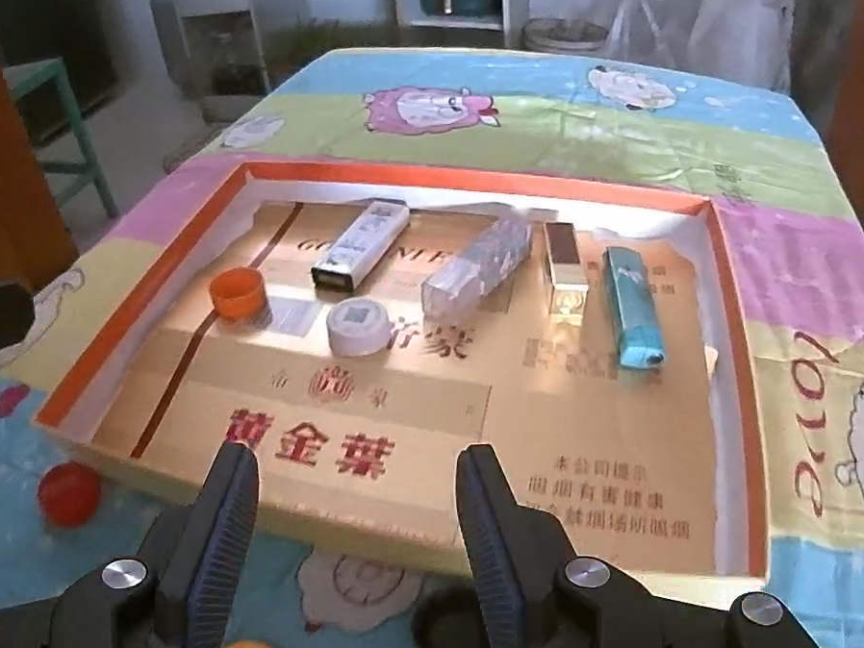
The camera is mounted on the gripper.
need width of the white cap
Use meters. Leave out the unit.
0.029
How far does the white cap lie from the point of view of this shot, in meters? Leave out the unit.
0.274
